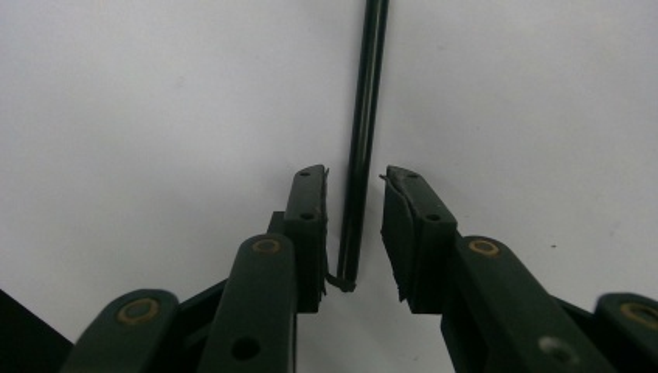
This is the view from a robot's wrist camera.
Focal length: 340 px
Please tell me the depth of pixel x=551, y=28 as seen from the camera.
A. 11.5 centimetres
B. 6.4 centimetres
A
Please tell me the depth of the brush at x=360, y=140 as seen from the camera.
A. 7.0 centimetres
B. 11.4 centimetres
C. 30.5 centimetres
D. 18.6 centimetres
B
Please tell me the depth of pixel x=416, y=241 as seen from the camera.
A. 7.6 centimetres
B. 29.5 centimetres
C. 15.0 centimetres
A
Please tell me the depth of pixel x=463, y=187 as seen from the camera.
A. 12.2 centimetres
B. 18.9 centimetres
A
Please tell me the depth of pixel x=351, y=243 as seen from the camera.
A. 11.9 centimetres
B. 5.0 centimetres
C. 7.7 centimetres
A
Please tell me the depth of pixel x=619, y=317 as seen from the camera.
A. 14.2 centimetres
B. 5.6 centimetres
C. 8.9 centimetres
B
